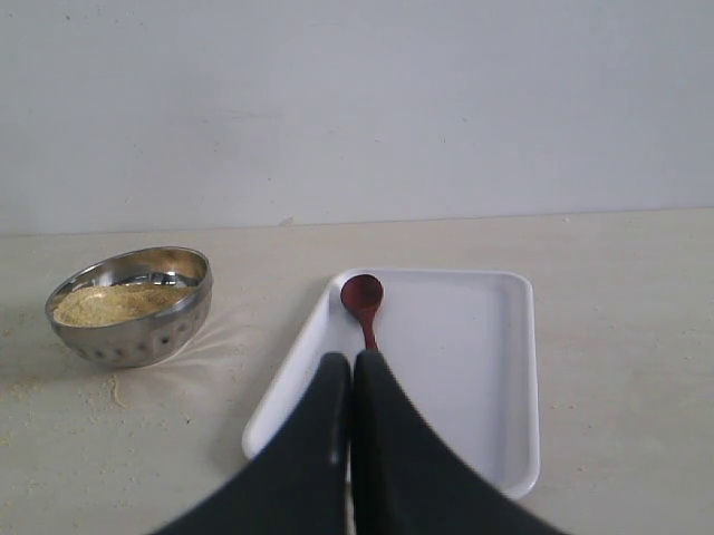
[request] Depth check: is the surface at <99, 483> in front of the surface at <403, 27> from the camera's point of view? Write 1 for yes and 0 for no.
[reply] 1
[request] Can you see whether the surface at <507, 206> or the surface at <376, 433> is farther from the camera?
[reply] surface at <507, 206>
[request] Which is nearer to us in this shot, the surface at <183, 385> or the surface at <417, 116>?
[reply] surface at <183, 385>
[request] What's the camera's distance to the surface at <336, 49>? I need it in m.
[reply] 0.611
